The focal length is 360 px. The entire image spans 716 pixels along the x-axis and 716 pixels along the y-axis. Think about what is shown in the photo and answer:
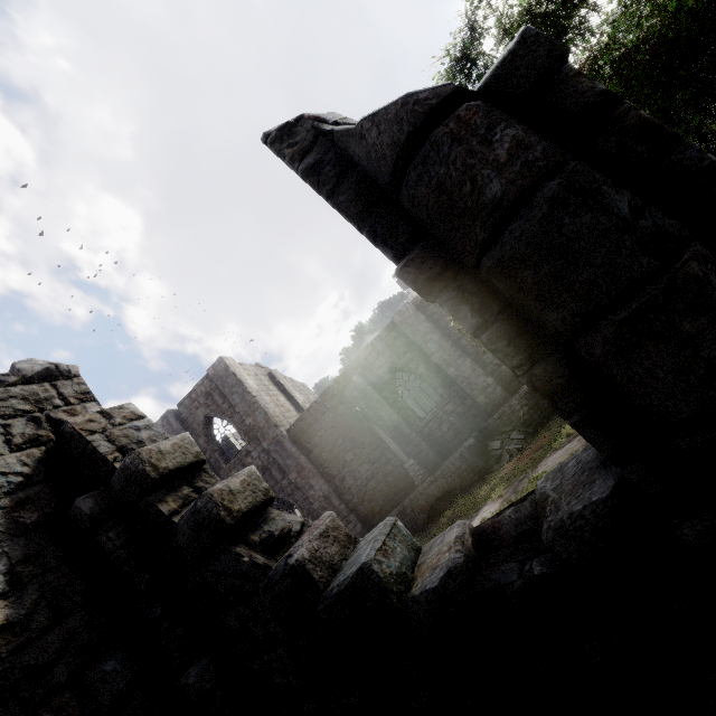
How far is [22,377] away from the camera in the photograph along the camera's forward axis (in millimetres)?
4734

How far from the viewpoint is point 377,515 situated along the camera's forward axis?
18594 millimetres

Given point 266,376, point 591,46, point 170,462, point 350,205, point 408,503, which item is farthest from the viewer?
point 266,376

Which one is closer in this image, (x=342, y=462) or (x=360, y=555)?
(x=360, y=555)

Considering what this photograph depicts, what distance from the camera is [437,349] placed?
18.4m

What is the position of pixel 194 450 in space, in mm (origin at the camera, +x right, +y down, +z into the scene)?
(-1998, 1125, 4363)

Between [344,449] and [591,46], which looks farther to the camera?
[344,449]

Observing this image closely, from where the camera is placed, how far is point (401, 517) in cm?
1648

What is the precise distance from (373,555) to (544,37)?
351 cm

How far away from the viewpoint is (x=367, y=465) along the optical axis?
1903 centimetres

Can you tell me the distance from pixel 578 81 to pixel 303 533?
4.07 m

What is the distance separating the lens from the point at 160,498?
3.81 meters

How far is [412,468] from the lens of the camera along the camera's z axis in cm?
1688

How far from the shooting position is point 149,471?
12.4 feet

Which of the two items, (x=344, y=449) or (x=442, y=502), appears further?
(x=344, y=449)

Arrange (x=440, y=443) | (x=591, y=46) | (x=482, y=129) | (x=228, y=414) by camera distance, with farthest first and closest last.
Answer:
1. (x=228, y=414)
2. (x=440, y=443)
3. (x=591, y=46)
4. (x=482, y=129)

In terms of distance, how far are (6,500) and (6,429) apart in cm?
93

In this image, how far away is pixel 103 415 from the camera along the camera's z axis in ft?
14.8

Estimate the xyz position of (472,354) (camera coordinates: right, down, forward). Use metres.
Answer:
(5.86, -0.20, 18.30)

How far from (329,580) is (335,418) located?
16573mm

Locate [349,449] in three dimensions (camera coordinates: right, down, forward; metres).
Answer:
(-0.45, 4.90, 19.25)

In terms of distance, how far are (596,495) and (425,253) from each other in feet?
5.83

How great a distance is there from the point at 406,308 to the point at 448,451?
7682mm
